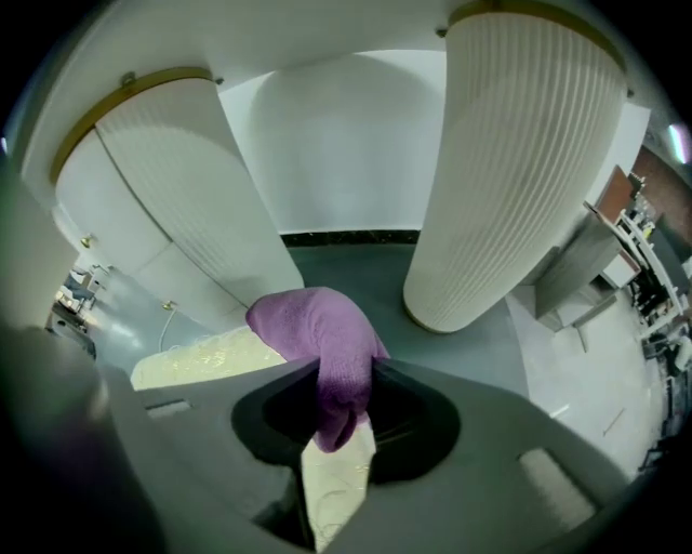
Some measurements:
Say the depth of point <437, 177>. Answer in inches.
Approximately 10.8 inches.
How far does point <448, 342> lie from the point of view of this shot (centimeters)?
Approximately 48.3 centimeters.
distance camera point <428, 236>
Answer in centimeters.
Approximately 34.7 centimeters.
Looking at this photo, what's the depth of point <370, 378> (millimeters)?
Approximately 72 millimeters.
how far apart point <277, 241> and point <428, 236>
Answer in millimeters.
Approximately 411 millimeters.
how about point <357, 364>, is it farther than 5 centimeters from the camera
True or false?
True.
